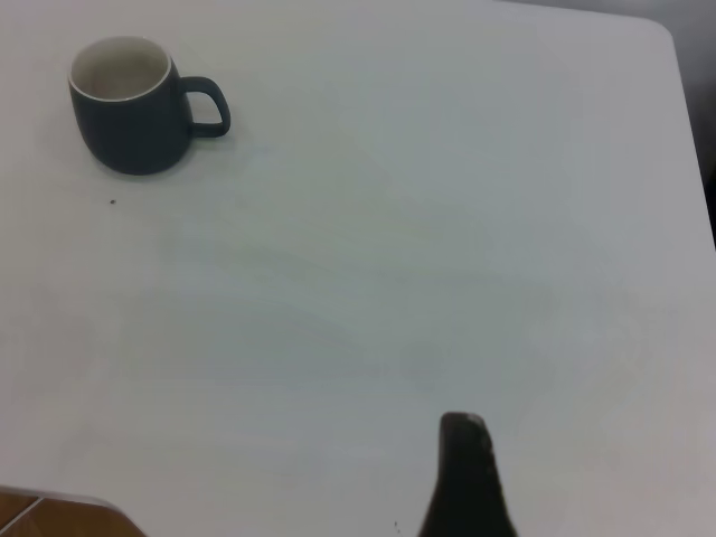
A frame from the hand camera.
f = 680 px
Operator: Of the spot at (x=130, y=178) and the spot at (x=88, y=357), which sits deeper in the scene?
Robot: the spot at (x=130, y=178)
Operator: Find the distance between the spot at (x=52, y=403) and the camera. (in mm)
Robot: 496 mm
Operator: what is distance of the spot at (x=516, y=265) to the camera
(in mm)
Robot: 570 mm
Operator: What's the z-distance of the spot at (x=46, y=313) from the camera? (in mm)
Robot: 534 mm
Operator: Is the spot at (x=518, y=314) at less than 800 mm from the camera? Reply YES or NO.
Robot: YES
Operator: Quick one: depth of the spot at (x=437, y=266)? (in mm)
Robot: 568 mm
